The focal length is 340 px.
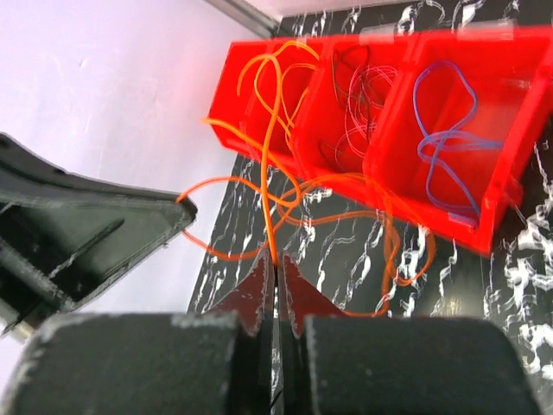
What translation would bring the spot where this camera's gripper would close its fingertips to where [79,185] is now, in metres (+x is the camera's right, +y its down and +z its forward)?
(-0.109, -0.034, 0.036)

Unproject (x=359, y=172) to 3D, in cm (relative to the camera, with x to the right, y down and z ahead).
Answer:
(10.4, -5.1, 44.5)

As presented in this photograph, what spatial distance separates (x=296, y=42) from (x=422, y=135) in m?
0.213

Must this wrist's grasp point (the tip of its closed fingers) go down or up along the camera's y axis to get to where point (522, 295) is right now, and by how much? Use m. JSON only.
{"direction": "down", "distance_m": 0.057}

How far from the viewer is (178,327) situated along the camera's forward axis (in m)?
0.034

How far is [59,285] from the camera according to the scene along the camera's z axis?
17.7 centimetres

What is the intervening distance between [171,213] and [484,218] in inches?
9.75

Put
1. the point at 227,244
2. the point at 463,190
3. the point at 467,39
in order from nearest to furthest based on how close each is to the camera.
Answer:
the point at 467,39
the point at 463,190
the point at 227,244

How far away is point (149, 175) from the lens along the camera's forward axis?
24.85 inches

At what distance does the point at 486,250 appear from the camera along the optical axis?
11.84 inches

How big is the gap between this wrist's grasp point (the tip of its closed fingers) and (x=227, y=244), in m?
0.499

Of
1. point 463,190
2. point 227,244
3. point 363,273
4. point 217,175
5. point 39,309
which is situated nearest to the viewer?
point 39,309

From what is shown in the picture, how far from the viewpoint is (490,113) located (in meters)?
0.342

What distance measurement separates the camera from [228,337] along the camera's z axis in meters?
0.040

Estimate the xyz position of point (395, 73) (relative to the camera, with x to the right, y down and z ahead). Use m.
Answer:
(0.139, -0.167, 0.406)

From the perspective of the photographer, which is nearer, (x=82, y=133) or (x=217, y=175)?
(x=82, y=133)

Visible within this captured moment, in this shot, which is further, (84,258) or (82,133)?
(82,133)

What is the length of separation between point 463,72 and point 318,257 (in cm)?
28.3

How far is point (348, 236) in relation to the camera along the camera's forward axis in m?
0.448

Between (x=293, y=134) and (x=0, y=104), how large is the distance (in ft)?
1.360

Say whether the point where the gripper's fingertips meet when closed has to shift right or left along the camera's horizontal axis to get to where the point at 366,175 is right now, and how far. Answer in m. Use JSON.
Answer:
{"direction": "right", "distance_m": 0.093}

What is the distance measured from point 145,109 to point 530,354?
62.1 centimetres

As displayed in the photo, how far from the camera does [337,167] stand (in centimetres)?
46.9

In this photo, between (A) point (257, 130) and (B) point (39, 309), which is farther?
(A) point (257, 130)

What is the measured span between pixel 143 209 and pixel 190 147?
1.668 feet

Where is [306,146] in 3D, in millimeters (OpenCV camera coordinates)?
(34, -83, 436)

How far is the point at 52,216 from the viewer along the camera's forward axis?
0.175 metres
